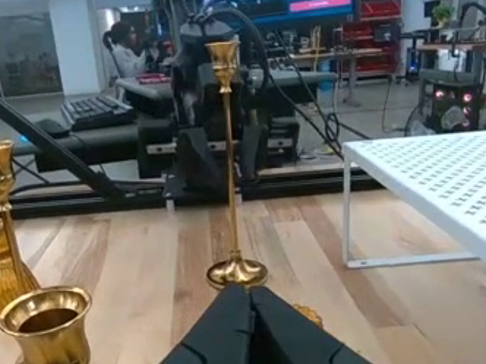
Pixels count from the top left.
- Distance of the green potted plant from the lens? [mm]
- 3655 millimetres
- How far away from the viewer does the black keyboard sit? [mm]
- 1123 millimetres
